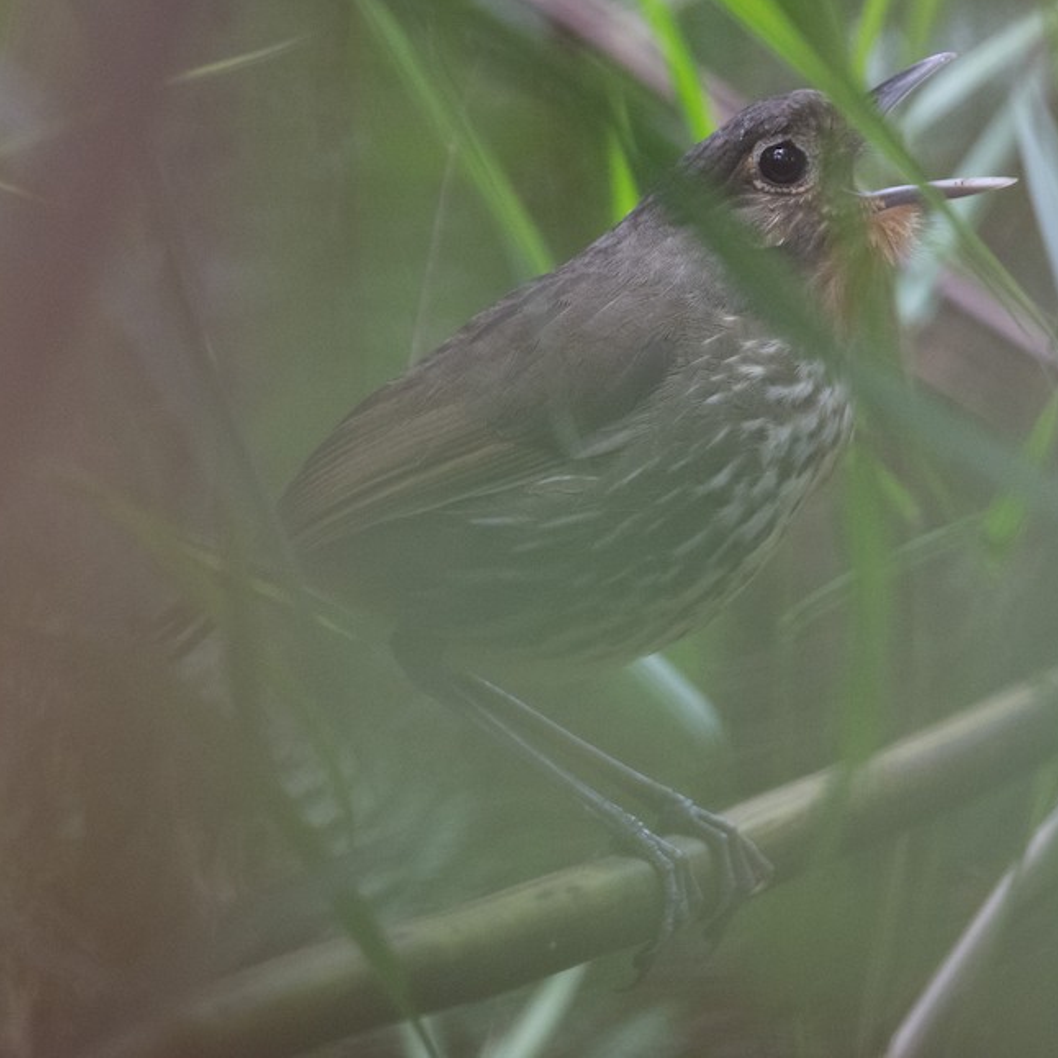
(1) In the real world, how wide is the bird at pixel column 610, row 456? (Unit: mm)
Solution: around 77 millimeters
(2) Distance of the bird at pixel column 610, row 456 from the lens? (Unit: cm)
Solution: around 53 centimeters
